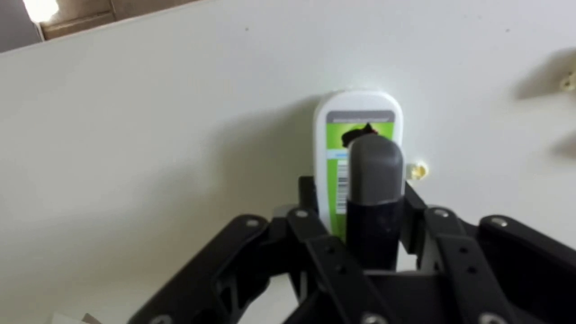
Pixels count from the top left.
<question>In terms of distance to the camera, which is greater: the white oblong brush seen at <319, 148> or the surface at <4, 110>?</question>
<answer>The surface at <4, 110></answer>
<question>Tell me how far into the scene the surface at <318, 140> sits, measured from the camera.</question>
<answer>14.1 cm</answer>
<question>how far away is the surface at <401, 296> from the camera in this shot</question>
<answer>8.7 cm</answer>
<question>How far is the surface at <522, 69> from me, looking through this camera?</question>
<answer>14.9 cm</answer>
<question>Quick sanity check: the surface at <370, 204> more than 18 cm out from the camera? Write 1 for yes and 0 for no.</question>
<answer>0</answer>
